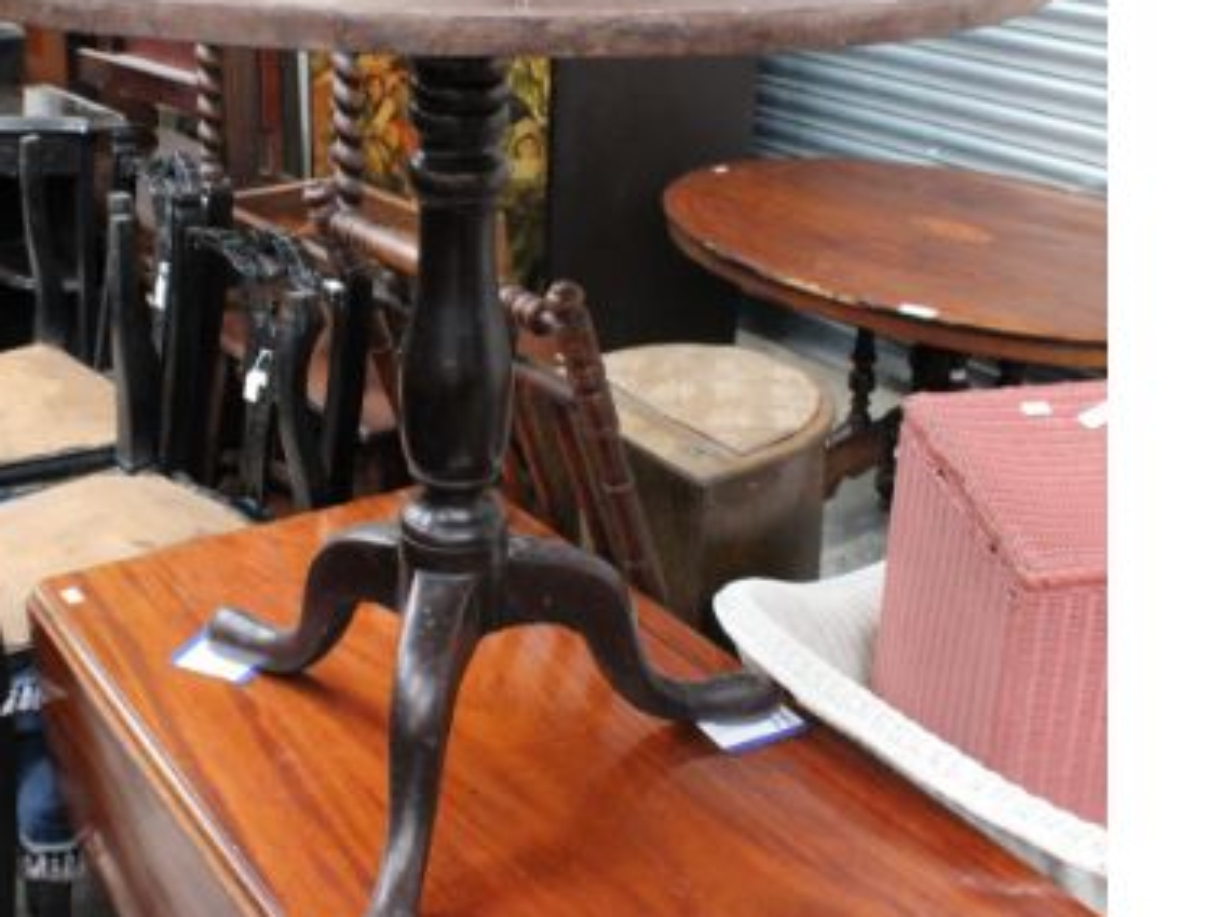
**camera to the wicker basket lid distance pls
I need it in m. Just the number.**
2.09

**Find the distance between the table foot located at (x=412, y=779) and the wooden box located at (x=723, y=464). I need it in m. Just the number.**
1.10

**So how far is the wicker basket lid located at (x=1025, y=471) from the pink wicker basket located at (x=1002, y=584)? I need it in m. Just the number.**
0.12

**Which has more distance from the camera: the pink wicker basket or the wooden box?**
wooden box

**Checking: how far is the oval white tray from my camera right now? I need it in m. Just the number.**
2.19

**Looking at this photo, is the surface at (x=516, y=27) or the surface at (x=529, y=756) farther from where the picture was taken?**
surface at (x=529, y=756)

**Please tell me the depth of the table foot located at (x=412, y=779) as seen from the camera. I need it in m. Just the number.**
2.02

